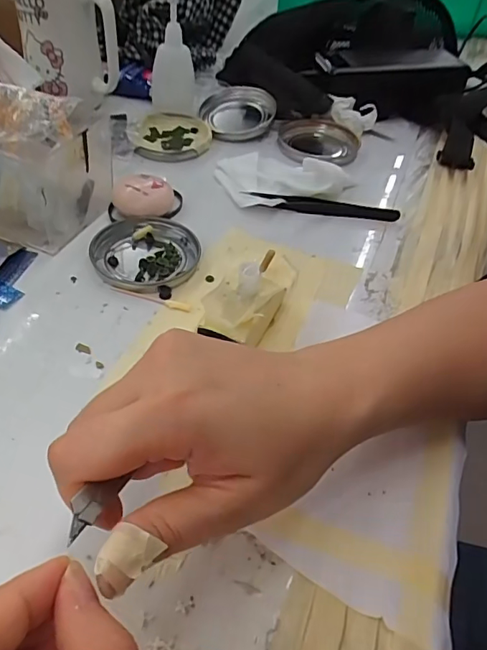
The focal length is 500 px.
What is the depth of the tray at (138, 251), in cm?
36.6
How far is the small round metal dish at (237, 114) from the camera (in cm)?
50.9
